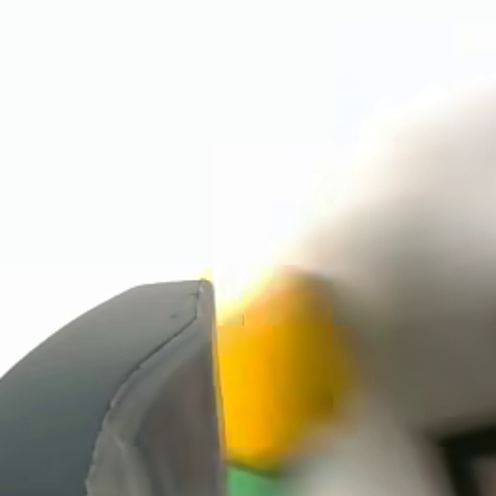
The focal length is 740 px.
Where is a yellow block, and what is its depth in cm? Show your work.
Position in the image: (281, 347)
Endpoints: (275, 280), (292, 453)
Size in the image = sqrt((292 - 275)^2 + (453 - 280)^2) = 174 px
Actual size ≈ 6.4 cm
Distance from the camera = focal length * actual size / size in the image = 740 * 6.4 / 174 = 27.2 cm
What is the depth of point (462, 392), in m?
0.252
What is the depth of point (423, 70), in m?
0.213
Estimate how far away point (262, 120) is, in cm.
22.8
